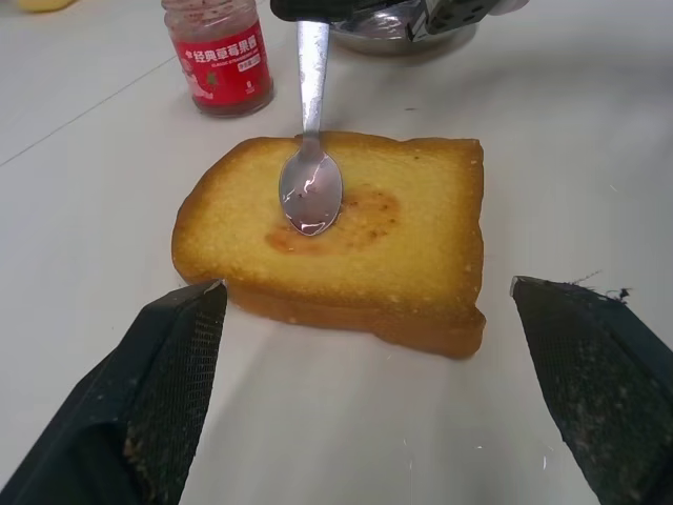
Input: How much more distant from the viewpoint is the spot at pixel (468, 108) than the spot at pixel (551, 332)? Give it in cm. Return JSON.
Output: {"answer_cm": 18.6}
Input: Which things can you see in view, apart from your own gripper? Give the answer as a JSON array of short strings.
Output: ["thick slice of bread", "spoon", "jar with red label", "shiny metal dish", "black gripper holding the spoon", "yellow object at the edge", "white table"]
Input: quick check: the spot at pixel (595, 347) or the spot at pixel (364, 125) closer to cam? Return JSON.
Output: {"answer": "spot at pixel (595, 347)"}
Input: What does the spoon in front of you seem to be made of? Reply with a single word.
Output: Metal
Input: Report the depth value at the spot at pixel (285, 288). Give it in cm. Return JSON.
Output: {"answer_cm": 16.1}
Input: What is the distance between the camera and the small shiny silver spoon at (309, 187)? Give it in cm. Return JSON.
Output: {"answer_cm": 17.7}
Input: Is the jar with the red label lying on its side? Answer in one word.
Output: No
